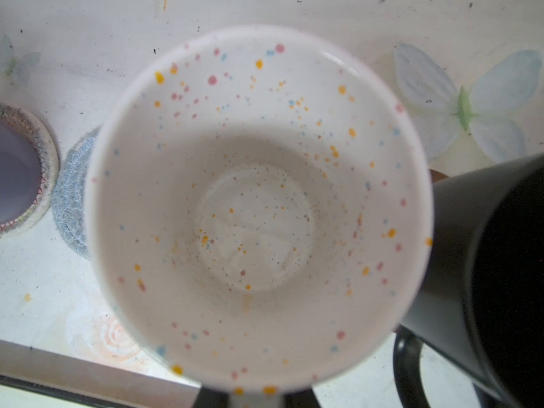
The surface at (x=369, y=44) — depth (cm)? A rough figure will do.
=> Depth: 19 cm.
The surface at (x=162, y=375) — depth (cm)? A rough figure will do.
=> Depth: 17 cm.
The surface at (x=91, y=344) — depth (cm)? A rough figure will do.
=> Depth: 17 cm.
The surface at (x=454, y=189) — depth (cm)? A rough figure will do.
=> Depth: 9 cm.
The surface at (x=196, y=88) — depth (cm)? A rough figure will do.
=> Depth: 7 cm.
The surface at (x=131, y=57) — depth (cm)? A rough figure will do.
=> Depth: 19 cm.
